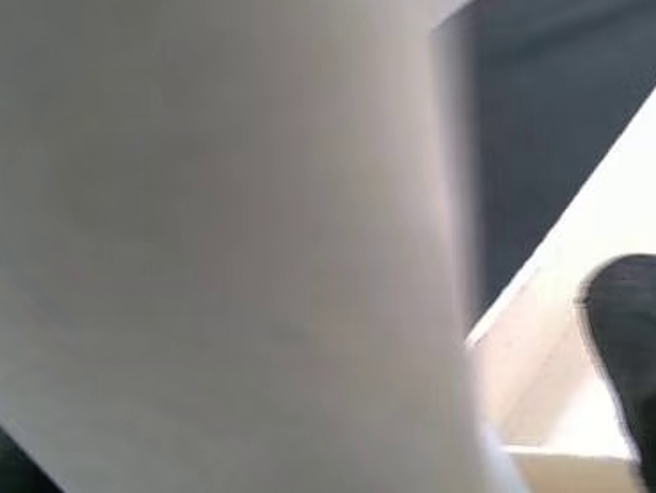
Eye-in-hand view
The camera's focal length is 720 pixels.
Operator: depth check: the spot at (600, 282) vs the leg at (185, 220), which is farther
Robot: the spot at (600, 282)
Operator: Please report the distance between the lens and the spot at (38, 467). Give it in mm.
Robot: approximately 62 mm
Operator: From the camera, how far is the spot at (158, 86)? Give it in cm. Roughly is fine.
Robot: approximately 4 cm
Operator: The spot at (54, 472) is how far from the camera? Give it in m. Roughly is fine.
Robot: approximately 0.06 m
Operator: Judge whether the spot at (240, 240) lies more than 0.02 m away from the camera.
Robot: yes
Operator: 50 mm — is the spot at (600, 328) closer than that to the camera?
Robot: no
